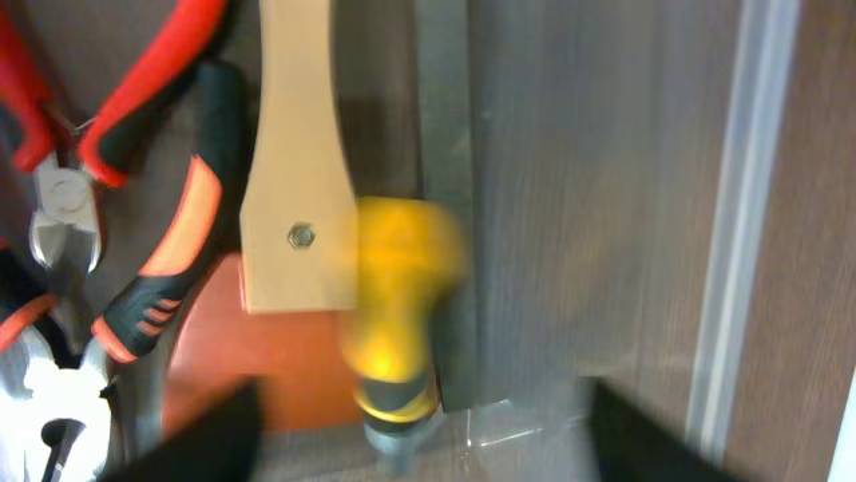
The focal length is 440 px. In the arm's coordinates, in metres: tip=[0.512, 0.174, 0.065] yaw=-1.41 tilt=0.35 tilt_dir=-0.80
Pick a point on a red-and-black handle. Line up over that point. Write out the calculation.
Red-and-black handle: at (129, 327)
Where the gripper would land: (393, 337)
Error right in the image: about -0.074 m
Error up in the image: about 0.001 m
Image right, in the arm's axes = (cos(yaw), sin(yaw)) = (cos(-1.41), sin(-1.41)) = (0.160, -0.987)
Image up, in the arm's axes = (-sin(yaw), cos(yaw)) = (0.987, 0.160)
Move = error right * image right + error up * image up = -0.074 * (0.160, -0.987) + 0.001 * (0.987, 0.160) = (-0.011, 0.073) m
New position = tip + move = (0.512, 0.174) + (-0.011, 0.073) = (0.501, 0.247) m
Distance to move = sqrt((-0.011)^2 + 0.073^2) = 0.074 m
Already lined up (within 0.02 m)? 0.074 >= 0.02, so no
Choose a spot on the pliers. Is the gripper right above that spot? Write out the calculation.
Pliers: at (131, 107)
Where the gripper would land: (393, 337)
Error right in the image: about -0.065 m
Error up in the image: about 0.063 m
Image right, in the arm's axes = (cos(yaw), sin(yaw)) = (cos(-1.41), sin(-1.41)) = (0.160, -0.987)
Image up, in the arm's axes = (-sin(yaw), cos(yaw)) = (0.987, 0.160)
Move = error right * image right + error up * image up = -0.065 * (0.160, -0.987) + 0.063 * (0.987, 0.160) = (0.052, 0.074) m
New position = tip + move = (0.512, 0.174) + (0.052, 0.074) = (0.564, 0.248) m
Distance to move = sqrt(0.052^2 + 0.074^2) = 0.090 m
Lined up (within 0.02 m)? 0.090 >= 0.02, so no
